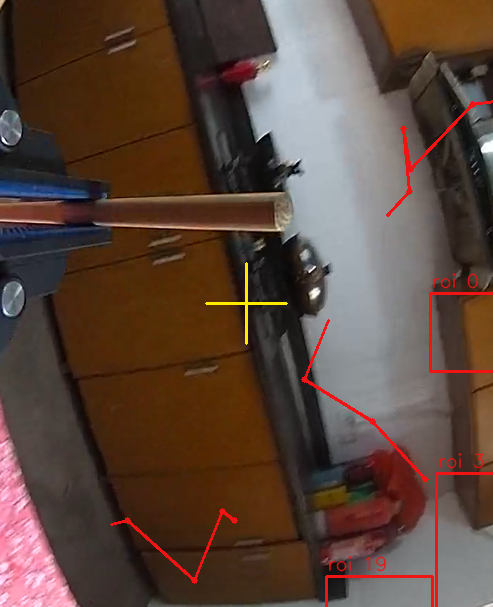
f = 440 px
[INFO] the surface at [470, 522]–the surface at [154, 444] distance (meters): 1.49
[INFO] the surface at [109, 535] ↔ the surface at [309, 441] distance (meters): 0.98
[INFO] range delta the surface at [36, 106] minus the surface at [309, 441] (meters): -0.61
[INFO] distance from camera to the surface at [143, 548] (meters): 1.63
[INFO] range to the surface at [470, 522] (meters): 1.73
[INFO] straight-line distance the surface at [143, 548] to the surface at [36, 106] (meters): 1.83
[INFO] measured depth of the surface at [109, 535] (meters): 1.59
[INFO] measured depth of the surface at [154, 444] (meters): 1.54
